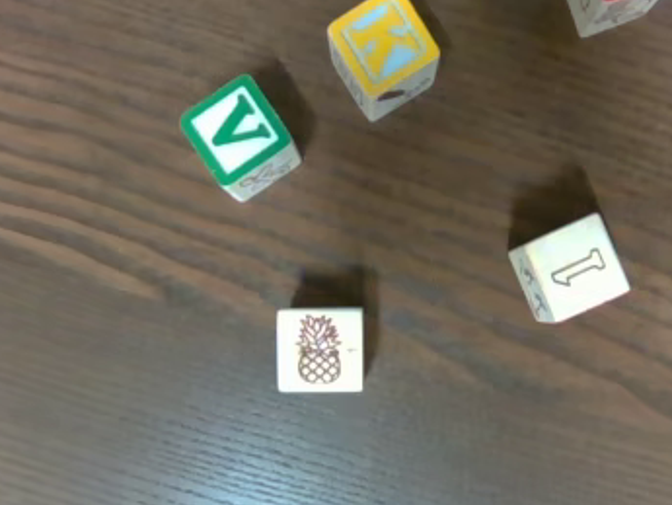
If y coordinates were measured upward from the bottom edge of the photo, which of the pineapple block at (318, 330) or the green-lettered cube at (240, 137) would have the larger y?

the green-lettered cube

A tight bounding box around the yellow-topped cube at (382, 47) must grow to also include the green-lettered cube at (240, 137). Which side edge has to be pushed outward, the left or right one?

left

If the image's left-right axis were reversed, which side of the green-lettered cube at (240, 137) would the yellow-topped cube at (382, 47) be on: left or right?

left

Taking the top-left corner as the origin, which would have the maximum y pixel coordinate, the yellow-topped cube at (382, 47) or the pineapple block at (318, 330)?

the pineapple block

